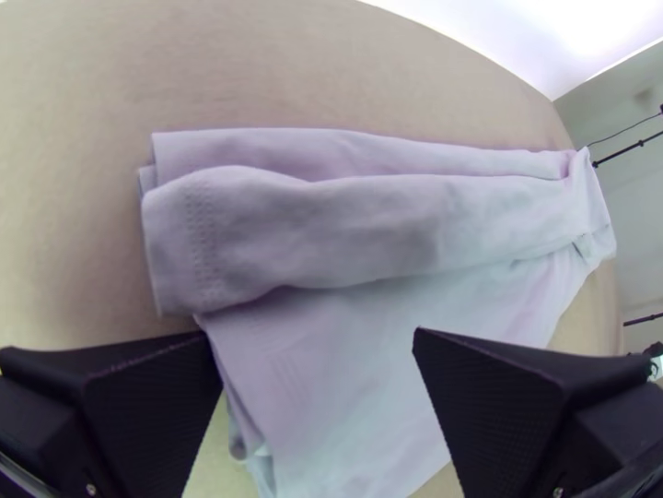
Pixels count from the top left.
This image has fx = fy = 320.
Tell me if the spot at pixel (124, 217) is farther away than the spot at pixel (406, 383). (Y/N)
Answer: N
How far is the spot at pixel (124, 217) to the spot at pixel (361, 81)? A rough figure will do.
Answer: They're about 6 inches apart.
Let me check the distance from the spot at pixel (289, 99) to the spot at pixel (419, 261). A rough figure will do.
Answer: Around 4 inches, point to point.
Checking: how far is the spot at pixel (327, 434) from my camera right now? A rough figure will do.
Answer: 4 inches.
